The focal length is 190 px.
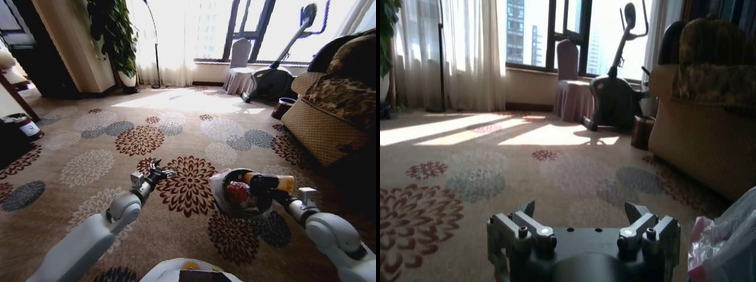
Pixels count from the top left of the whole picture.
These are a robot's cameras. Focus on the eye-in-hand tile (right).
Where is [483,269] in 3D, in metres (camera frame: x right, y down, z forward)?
(-0.317, 0.345, 0.693)

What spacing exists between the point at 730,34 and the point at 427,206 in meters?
2.333

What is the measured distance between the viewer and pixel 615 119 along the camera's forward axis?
2.688m

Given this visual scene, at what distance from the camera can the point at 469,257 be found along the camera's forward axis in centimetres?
72.7

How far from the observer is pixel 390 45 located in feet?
6.248

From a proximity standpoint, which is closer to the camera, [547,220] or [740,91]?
[547,220]

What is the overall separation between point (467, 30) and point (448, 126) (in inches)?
44.11

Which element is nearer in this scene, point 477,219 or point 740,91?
point 477,219

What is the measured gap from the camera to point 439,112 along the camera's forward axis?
2.418 m

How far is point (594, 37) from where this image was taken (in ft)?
11.071

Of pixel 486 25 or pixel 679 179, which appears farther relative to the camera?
pixel 486 25

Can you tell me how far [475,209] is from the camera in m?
0.955

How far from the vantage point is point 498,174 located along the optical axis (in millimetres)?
1271

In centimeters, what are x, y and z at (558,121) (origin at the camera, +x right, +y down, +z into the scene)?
(-16.8, -22.6, 265.5)

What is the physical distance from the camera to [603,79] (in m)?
2.543

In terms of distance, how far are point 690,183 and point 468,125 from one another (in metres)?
2.162

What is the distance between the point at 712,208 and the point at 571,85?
200.7 cm

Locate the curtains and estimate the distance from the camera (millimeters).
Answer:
(468, 52), 2547 millimeters
